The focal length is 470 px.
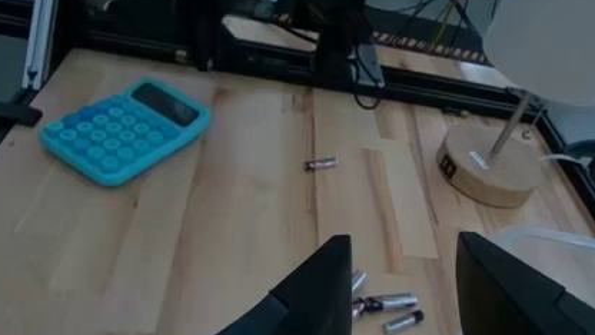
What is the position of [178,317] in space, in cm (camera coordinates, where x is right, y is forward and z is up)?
(-9.8, 40.1, -12.5)

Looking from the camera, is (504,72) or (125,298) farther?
(504,72)

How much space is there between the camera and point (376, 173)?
584 millimetres

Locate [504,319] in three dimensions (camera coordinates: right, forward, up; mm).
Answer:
(33, 71, -24)

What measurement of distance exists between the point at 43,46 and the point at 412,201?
482mm

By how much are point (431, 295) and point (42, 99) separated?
1.611 feet

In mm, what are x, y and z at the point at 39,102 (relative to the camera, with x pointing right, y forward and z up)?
(-295, 573, 75)

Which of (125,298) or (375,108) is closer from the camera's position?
(125,298)

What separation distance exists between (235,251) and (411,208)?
217 millimetres

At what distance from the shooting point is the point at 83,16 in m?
0.66

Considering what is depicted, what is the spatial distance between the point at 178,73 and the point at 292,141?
0.20 metres

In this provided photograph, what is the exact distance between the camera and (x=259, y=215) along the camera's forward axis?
49.9 cm

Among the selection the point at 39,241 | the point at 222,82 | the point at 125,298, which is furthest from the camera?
the point at 222,82

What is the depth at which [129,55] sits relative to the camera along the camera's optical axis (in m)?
0.68

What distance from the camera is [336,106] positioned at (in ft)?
2.24

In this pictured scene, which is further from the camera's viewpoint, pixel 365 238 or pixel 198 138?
pixel 198 138

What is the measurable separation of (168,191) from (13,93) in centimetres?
26.2

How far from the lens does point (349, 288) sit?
0.09m

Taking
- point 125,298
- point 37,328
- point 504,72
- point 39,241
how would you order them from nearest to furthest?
1. point 37,328
2. point 125,298
3. point 39,241
4. point 504,72

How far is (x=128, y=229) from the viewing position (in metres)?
0.46

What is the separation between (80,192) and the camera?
0.48 meters

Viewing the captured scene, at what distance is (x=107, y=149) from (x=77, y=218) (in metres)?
0.08

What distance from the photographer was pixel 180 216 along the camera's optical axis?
480mm
